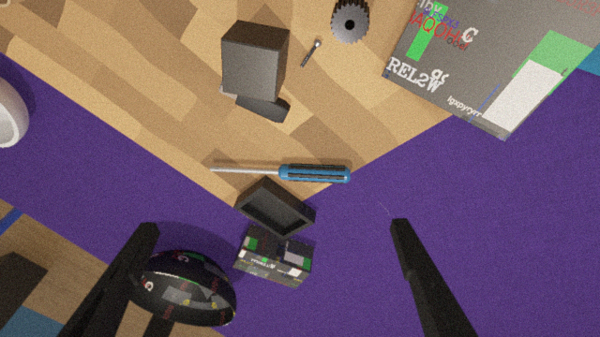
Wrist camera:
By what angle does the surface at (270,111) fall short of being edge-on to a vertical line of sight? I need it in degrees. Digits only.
90

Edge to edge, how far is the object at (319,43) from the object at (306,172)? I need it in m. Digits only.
0.093

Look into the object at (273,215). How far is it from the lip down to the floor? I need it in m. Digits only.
0.011

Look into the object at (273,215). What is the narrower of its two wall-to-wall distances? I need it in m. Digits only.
0.041

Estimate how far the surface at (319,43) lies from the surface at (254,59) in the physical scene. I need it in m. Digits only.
0.049

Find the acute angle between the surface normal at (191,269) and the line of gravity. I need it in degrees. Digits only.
73

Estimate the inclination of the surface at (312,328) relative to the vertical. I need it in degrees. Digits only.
90

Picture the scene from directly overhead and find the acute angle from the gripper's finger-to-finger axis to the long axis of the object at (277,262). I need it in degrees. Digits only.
23

